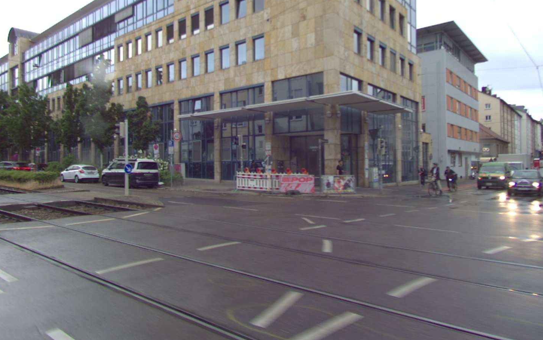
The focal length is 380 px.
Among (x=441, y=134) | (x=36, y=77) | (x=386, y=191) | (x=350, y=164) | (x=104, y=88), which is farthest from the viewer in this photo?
(x=36, y=77)

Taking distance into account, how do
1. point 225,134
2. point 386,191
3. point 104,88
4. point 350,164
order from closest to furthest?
point 386,191 < point 350,164 < point 225,134 < point 104,88

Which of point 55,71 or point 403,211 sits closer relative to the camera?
point 403,211

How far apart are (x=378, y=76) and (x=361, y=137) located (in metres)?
5.09

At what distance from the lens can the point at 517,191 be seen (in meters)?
22.5

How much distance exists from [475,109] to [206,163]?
151 feet

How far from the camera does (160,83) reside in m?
32.3

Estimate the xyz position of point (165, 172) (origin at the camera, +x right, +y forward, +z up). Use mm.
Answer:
(-7398, 25921, -172)

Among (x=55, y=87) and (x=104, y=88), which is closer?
(x=104, y=88)

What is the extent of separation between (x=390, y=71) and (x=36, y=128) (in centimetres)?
3832

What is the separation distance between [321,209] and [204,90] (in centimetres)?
1970

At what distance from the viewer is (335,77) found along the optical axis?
2234cm

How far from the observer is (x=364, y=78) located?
25.5 m

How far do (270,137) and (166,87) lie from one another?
12211 mm

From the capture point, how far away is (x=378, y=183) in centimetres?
2692

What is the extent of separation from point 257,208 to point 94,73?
2678 centimetres

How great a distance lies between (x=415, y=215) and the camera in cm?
1071

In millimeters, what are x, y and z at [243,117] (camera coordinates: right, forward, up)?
(-2050, 26664, 3625)

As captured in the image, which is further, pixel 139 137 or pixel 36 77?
pixel 36 77

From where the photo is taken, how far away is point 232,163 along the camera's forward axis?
1080 inches

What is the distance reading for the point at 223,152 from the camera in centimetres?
2787

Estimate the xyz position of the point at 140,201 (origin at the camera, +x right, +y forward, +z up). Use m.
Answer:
(-4.69, 13.20, -1.11)

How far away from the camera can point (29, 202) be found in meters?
13.1
